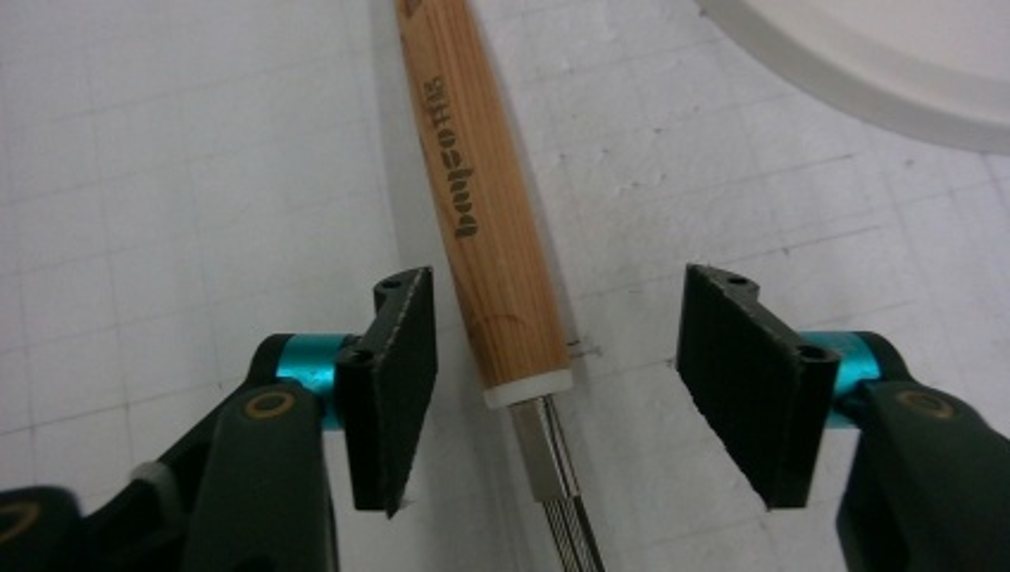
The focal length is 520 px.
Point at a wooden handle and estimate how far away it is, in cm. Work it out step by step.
Pixel: (475, 172)
Opposite edges: (434, 197), (519, 175)
Size in pixels = sqrt((519 - 434)^2 + (197 - 175)^2) = 88 px
Real size: about 1.9 cm
Distance from the camera = focal length * real size / size in pixels = 520 * 1.9 / 88 = 11.2 cm
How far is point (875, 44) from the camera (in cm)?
12.3
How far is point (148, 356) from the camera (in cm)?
12.6
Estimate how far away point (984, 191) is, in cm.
12.7
